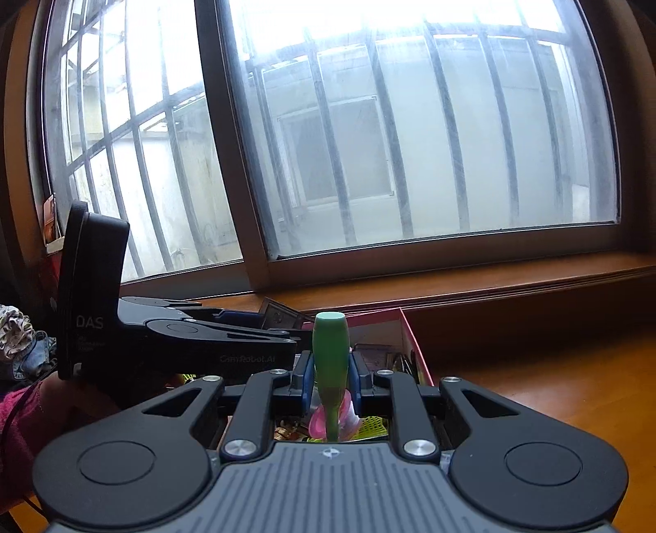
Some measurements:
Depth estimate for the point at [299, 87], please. Looks like 49.4 centimetres.
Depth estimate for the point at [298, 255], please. Looks like 50.0 centimetres.
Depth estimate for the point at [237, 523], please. Looks like 3.6 centimetres.
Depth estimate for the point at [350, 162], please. Looks like 56.0 centimetres.
